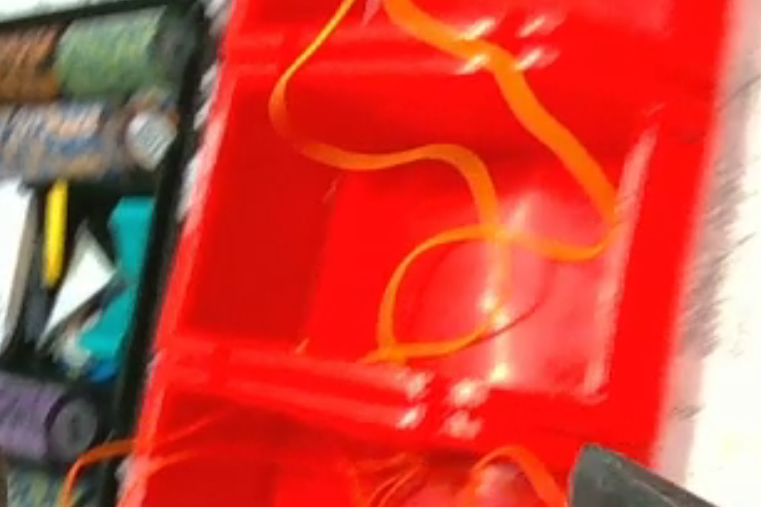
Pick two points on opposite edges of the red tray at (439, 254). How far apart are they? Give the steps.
Real size ≈ 17.9 cm
Edges: (193, 208), (679, 299)
Size in the image = √((679 − 193)² + (299 − 208)²) = 494 px
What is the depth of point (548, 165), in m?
0.382
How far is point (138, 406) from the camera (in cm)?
43.8
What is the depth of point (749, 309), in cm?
33.4
